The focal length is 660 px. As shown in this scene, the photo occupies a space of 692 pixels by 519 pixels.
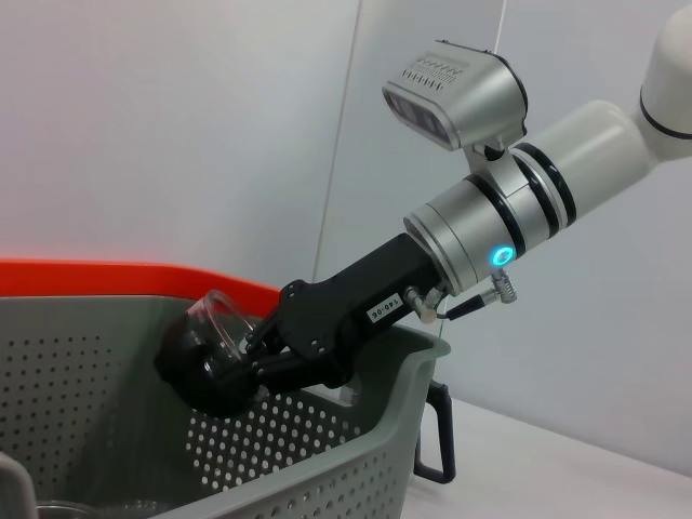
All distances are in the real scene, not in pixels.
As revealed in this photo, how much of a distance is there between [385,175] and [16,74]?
1.416 feet

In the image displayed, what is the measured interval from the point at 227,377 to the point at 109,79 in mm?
216

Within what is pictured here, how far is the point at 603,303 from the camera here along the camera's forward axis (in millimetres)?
884

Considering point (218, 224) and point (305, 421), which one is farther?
point (218, 224)

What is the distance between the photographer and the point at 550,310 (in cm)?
92.1

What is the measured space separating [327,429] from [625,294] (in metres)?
0.576

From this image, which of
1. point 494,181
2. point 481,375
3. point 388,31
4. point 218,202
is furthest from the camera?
point 481,375

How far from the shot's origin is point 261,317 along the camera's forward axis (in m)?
0.482

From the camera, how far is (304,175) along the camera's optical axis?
2.049ft

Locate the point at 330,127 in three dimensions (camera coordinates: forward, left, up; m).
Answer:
(0.644, 0.008, 0.134)

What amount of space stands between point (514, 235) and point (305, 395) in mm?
180

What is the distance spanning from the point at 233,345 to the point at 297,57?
0.952 feet

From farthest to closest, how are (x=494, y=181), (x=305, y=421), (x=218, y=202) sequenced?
(x=218, y=202) > (x=305, y=421) > (x=494, y=181)

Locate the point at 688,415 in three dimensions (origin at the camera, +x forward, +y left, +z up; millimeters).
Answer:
(831, -437, -190)

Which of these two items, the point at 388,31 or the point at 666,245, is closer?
the point at 388,31

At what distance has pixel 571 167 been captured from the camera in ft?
1.288

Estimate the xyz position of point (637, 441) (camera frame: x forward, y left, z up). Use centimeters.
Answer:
(86.2, -38.7, -23.1)

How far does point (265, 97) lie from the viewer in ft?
1.843

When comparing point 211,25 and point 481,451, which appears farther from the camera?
point 481,451

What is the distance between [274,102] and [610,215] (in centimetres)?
52.3

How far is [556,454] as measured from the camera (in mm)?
809

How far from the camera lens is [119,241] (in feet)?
1.576

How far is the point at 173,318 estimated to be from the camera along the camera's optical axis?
0.506 meters
